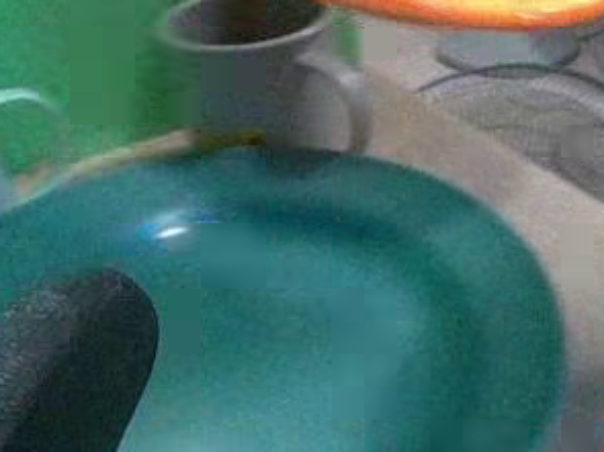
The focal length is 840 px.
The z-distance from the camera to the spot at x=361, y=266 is 12.3 inches.
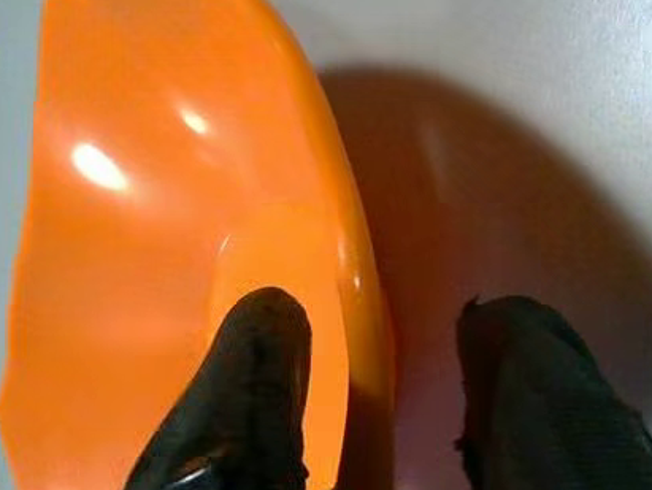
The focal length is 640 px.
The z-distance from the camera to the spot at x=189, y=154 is 7.8 inches.
